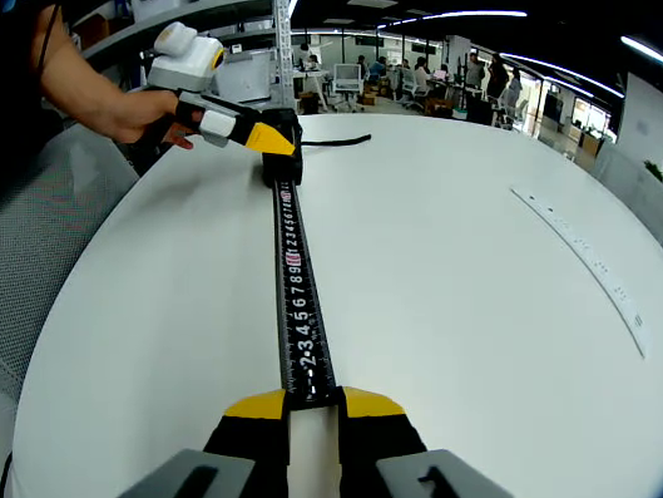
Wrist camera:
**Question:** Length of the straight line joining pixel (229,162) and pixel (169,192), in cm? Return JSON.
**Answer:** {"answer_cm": 10.7}

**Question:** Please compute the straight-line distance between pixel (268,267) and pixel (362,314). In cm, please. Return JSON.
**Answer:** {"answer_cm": 7.9}

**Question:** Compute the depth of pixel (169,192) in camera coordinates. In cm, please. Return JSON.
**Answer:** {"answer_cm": 30.8}

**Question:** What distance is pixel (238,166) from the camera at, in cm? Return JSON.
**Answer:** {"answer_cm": 35.8}

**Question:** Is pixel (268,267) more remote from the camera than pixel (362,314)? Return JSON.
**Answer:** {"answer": true}

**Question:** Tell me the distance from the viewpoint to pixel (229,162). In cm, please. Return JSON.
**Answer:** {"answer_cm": 37.5}

